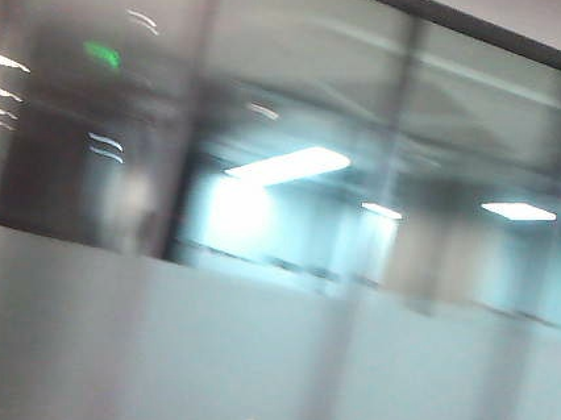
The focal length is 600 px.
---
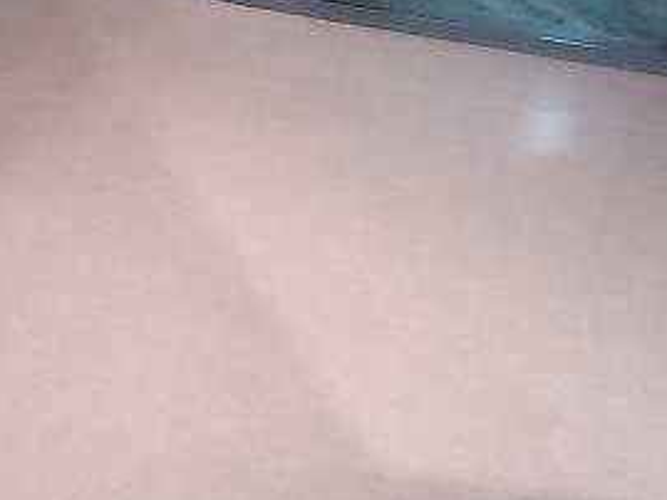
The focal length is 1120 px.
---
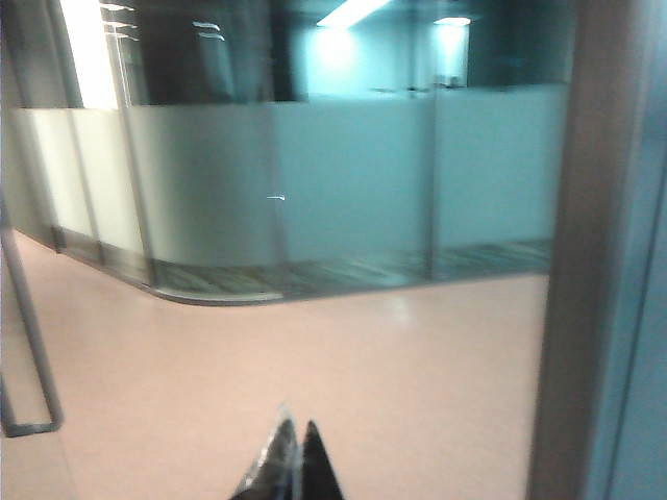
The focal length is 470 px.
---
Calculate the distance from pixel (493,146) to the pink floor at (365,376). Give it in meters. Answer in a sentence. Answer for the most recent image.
They're about 1.65 m apart.
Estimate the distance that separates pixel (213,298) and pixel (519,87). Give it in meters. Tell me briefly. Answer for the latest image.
Somewhere around 2.21 m.
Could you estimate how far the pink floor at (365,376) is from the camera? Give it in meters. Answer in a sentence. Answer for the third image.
The depth is 2.03 m.
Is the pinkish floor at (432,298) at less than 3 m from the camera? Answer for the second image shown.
Yes
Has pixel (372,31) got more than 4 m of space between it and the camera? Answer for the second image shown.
No
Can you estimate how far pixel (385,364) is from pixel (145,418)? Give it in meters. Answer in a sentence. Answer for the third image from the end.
That's roughly 1.07 m.
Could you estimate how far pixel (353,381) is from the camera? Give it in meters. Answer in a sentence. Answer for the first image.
It's about 2.66 m away.
